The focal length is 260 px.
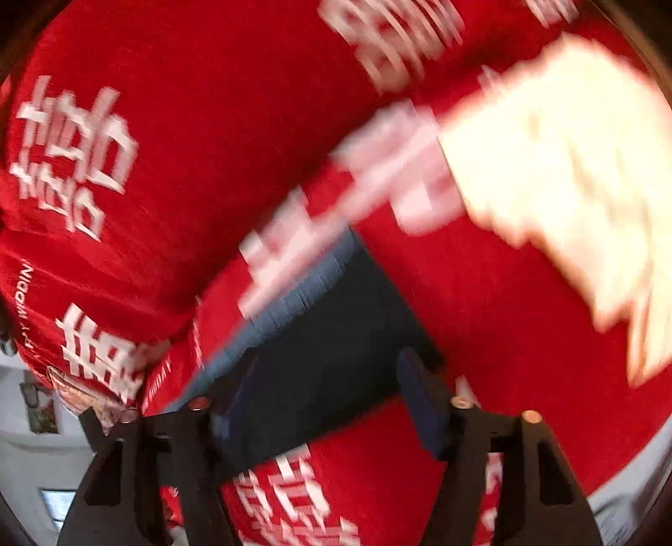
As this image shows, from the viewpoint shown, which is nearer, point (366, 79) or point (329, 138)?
point (366, 79)

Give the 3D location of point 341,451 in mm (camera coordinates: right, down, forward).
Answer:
(10, 163, 218)

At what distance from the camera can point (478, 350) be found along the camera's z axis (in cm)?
17.8

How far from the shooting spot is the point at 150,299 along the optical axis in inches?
15.42

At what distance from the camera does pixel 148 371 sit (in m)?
0.578

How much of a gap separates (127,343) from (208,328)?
0.237 metres

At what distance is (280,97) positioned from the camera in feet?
0.741

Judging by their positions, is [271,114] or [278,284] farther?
[278,284]

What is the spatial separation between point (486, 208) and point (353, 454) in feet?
0.827

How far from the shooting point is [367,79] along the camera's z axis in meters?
0.230

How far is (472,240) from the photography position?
0.644ft

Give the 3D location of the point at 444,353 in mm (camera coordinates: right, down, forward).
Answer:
(93, 55, 193)

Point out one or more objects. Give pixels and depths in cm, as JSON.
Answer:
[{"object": "pants", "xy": [328, 336], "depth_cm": 24.9}, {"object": "red blanket", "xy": [209, 125], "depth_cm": 22.4}]

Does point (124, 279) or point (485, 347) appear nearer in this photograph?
point (485, 347)

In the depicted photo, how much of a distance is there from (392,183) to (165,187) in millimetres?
270

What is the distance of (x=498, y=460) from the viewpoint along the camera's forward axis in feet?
0.458

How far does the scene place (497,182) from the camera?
17.6 centimetres

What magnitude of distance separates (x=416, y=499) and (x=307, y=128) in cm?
40.9
